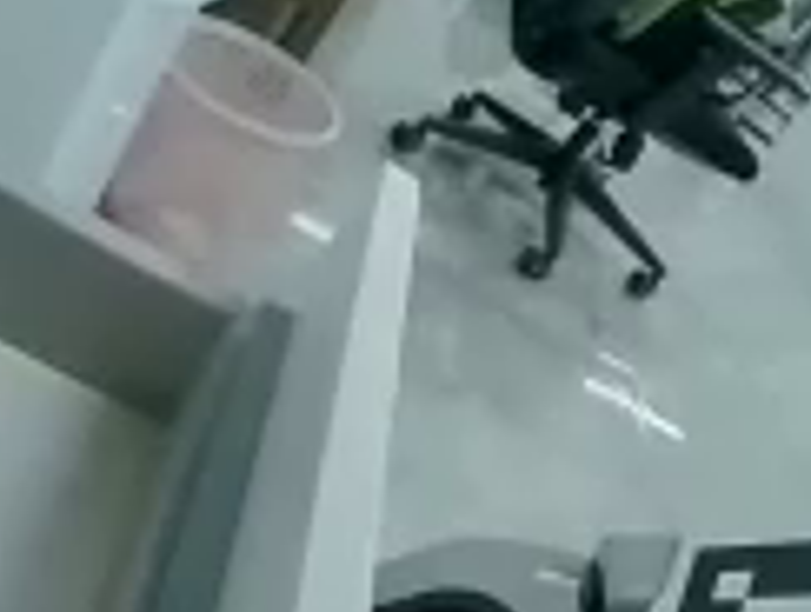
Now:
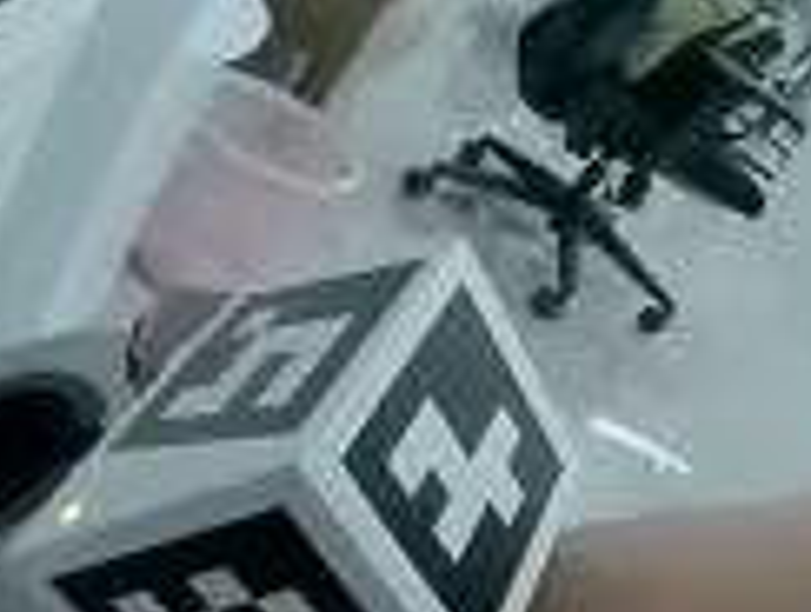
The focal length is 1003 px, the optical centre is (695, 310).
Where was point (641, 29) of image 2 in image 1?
out of view
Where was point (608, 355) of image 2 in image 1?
[595, 317]
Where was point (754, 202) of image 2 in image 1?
[749, 166]
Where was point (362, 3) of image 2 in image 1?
out of view
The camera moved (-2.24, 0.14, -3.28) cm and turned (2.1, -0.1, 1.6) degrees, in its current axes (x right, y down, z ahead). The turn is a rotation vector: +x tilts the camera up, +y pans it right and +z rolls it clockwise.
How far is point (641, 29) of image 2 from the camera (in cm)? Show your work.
In image 1: out of view, so can't triangulate
Estimated depth ≈ 203.8 cm
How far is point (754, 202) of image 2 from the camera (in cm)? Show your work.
In image 1: (749, 166)
Lens distortion: small
Corrected for the turn = (749, 166) rotated by (-2.1, 0.1, -1.6) degrees = (747, 202)
Disparity in x = 747 − 754 = -7 px, too small to triangulate
Estimated depth ≈ 216.4 cm
